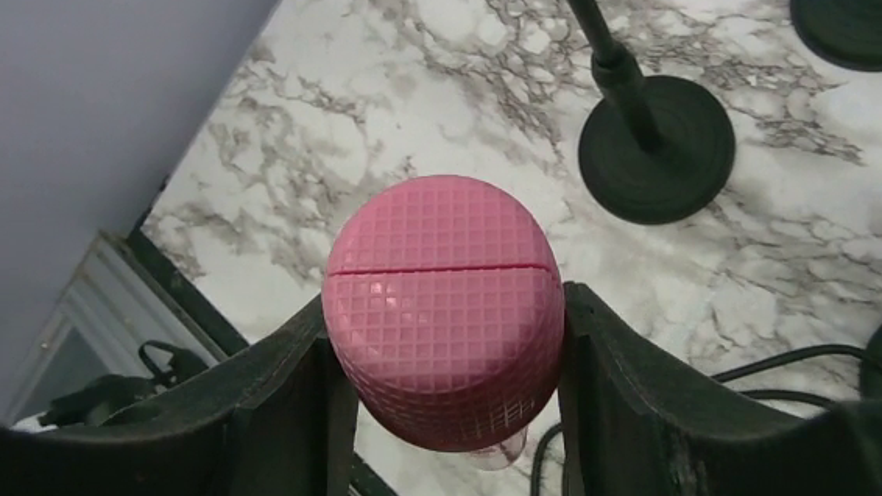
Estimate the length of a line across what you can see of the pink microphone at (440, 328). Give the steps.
Physical size ≈ 4.6 cm
Edge pixels: (403, 439), (488, 185)
Size in the image = √((488 − 403)² + (439 − 185)²) = 268 px
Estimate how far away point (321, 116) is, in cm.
58.1
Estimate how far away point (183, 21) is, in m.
0.619
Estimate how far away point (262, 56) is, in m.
0.633
